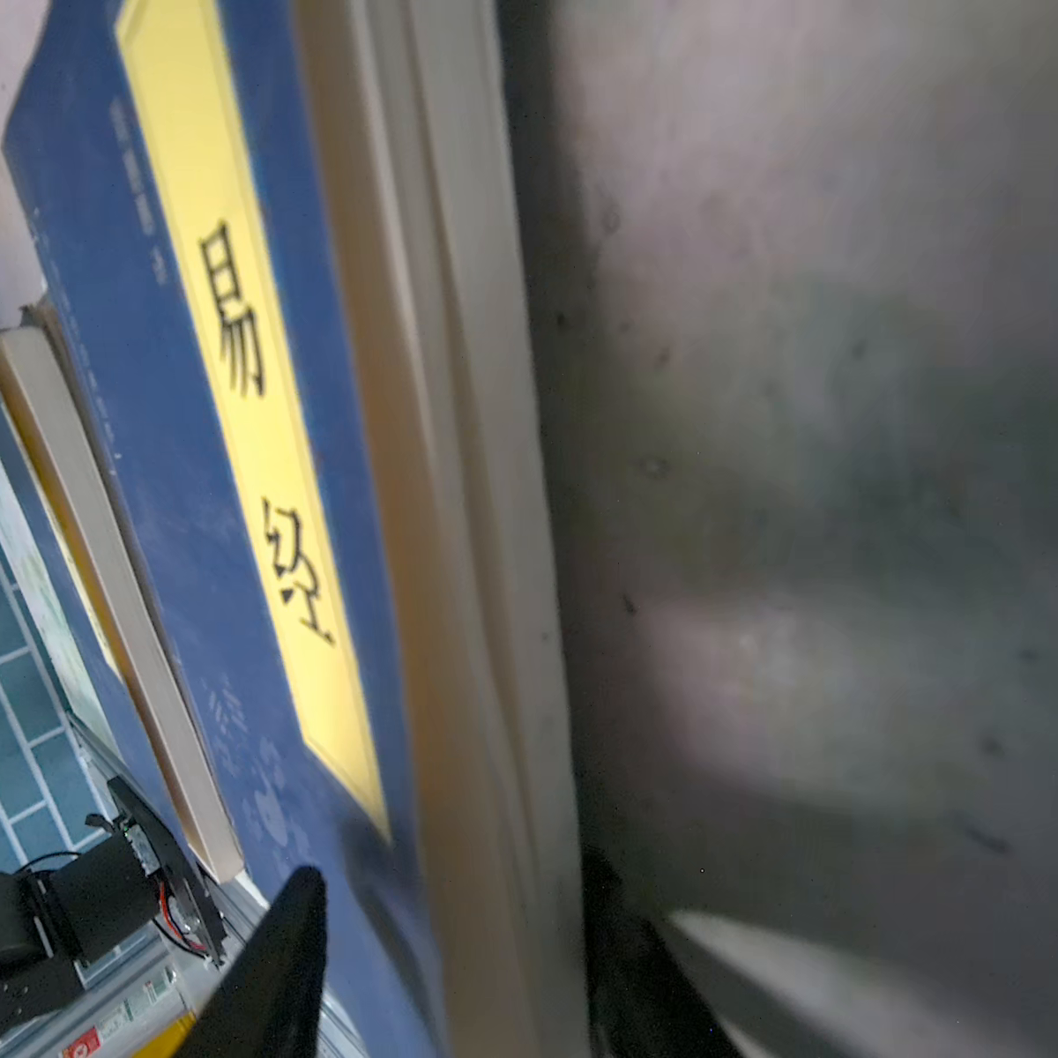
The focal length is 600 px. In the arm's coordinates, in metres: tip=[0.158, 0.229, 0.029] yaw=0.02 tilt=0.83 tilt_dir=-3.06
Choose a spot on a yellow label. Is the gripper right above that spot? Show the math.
Yellow label: pixel (173, 46)
Where the gripper would land: (434, 894)
Offset right in the image ≈ -0.041 m
Offset up in the image ≈ 0.104 m
Image right, in the arm's axes = (cos(yaw), sin(yaw)) = (cos(0.02), sin(0.02)) = (1.000, 0.020)
Image up, in the arm's axes = (-sin(yaw), cos(yaw)) = (-0.020, 1.000)
Move = offset right × image right + offset up × image up = -0.041 × (1.000, 0.020) + 0.104 × (-0.020, 1.000) = (-0.043, 0.103) m
Target = tip + move = (0.158, 0.229) + (-0.043, 0.103) = (0.115, 0.332) m
Length of the move = √((-0.043)² + 0.103²) = 0.112 m
Lined up (within 0.02 m)? 0.112 ≥ 0.02, so no
